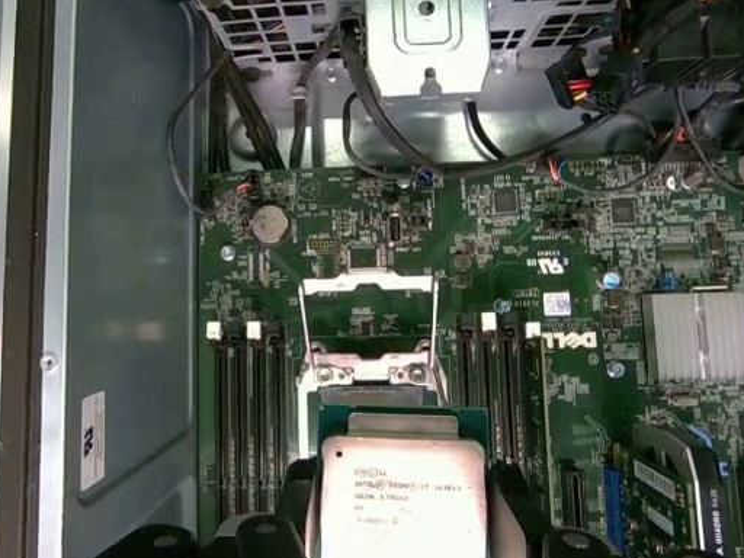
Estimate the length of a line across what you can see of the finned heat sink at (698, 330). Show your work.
Physical size ≈ 4.2 cm
Edge pixels: (696, 293), (701, 382)
Size in the image = √((701 − 696)² + (382 − 293)²) = 89 px
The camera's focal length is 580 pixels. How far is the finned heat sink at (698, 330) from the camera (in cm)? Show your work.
Distance from the camera = focal length × physical size / size in the image = 580 × 4.2 / 89 = 27.4 cm
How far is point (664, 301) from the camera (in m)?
0.276
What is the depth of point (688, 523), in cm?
21.4
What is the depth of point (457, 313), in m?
0.293
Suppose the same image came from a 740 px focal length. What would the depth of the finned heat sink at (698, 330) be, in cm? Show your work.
Distance from the camera = focal length × physical size / size in the image = 740 × 4.2 / 89 = 34.9 cm
